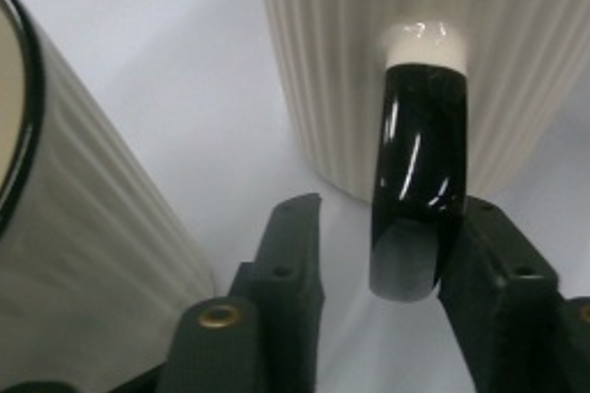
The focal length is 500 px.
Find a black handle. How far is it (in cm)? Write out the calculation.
Pixel: (421, 168)
Endpoints: (378, 181), (465, 184)
Apparent span = sqrt((465 - 378)^2 + (184 - 181)^2) = 87 px
Real span: about 1.3 cm
Distance = focal length * real span / apparent span = 500 * 1.3 / 87 = 7.5 cm
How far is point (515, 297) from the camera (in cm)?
7.2
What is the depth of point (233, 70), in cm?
19.3
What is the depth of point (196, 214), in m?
0.165
